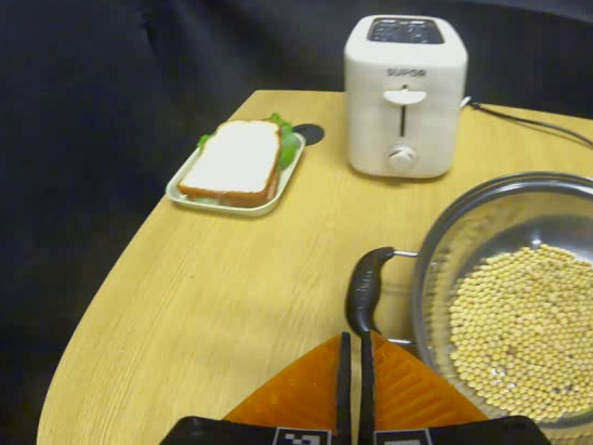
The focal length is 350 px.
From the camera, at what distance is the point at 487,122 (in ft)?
1.44

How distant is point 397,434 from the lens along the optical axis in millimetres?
70

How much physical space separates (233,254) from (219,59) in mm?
498

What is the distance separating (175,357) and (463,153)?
412 mm

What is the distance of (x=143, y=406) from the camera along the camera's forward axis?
226 mm

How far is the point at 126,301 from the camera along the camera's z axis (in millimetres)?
300

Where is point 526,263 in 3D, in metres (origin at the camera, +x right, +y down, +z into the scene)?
(0.209, 0.049, 0.268)

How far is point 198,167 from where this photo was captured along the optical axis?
0.37m

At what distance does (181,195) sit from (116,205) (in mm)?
384

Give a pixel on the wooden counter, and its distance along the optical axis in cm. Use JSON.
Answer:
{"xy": [196, 317], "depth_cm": 28.3}

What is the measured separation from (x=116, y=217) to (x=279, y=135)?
472mm

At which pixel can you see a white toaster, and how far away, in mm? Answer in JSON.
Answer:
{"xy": [404, 96], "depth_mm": 280}

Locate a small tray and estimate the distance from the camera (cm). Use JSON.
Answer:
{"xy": [258, 210], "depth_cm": 34.6}

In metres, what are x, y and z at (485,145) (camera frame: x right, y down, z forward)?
(0.250, -0.115, 0.401)

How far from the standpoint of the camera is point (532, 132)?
1.339 feet

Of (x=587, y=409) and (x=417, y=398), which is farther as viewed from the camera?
(x=587, y=409)

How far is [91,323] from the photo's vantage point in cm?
28.5

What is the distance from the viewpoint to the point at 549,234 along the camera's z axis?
10.26 inches

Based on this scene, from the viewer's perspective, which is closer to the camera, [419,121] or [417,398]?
[417,398]

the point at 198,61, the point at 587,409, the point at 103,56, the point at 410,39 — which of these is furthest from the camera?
the point at 198,61
